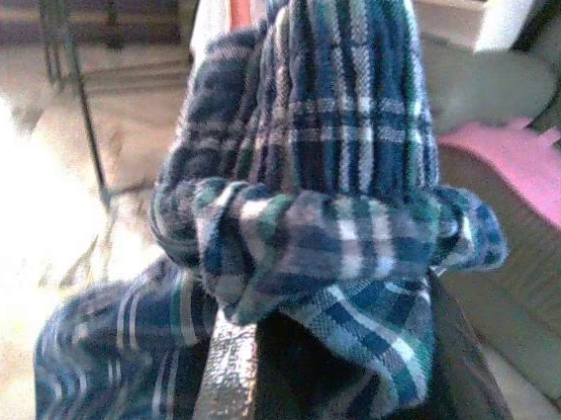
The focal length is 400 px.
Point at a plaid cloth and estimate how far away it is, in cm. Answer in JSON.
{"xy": [301, 204], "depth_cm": 6.1}
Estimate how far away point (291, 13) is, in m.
0.070
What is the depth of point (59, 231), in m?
1.057
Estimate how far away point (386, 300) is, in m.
0.061
